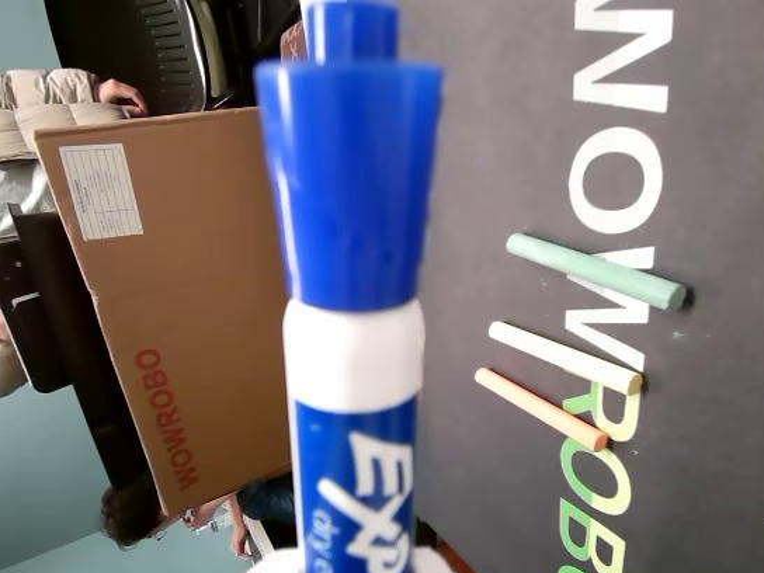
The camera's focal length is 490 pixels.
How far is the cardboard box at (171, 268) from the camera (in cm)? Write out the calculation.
Actual size ≈ 37.9 cm
Edges: (147, 118), (208, 500)
Size in pixels = sqrt((208 - 147)^2 + (500 - 118)^2) = 387 px
Distance from the camera = focal length * actual size / size in pixels = 490 * 37.9 / 387 = 48.0 cm
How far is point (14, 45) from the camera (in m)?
1.77
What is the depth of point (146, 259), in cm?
44.9
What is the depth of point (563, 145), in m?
0.20
